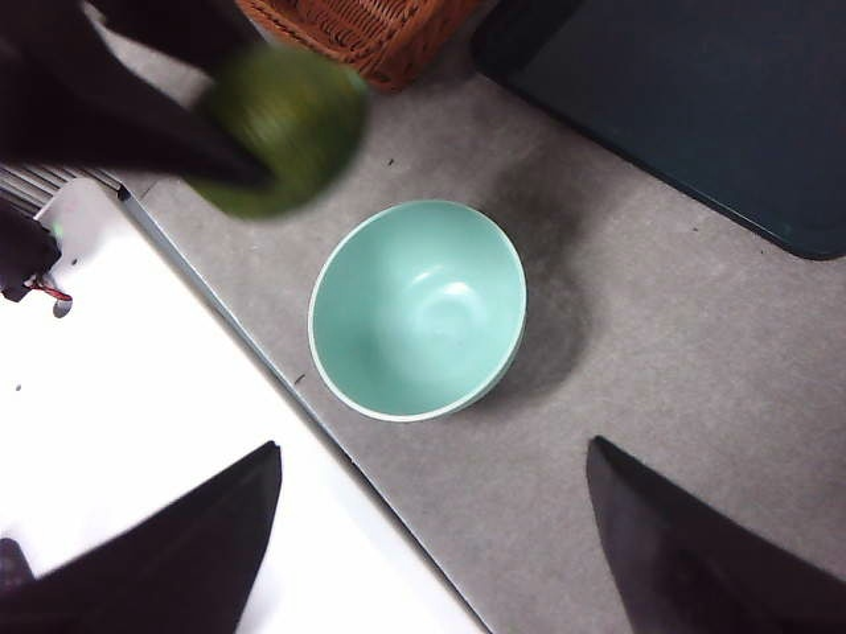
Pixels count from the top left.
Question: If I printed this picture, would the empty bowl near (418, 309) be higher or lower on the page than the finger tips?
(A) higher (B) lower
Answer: A

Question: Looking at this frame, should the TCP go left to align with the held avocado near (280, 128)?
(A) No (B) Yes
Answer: B

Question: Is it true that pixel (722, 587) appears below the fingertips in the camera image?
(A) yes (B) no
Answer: A

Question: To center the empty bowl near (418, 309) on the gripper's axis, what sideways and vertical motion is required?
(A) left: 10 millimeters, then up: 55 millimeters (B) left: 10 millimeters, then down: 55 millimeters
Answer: B

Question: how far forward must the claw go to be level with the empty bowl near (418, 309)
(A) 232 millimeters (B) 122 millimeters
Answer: A

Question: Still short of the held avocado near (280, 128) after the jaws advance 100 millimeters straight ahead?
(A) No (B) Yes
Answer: A

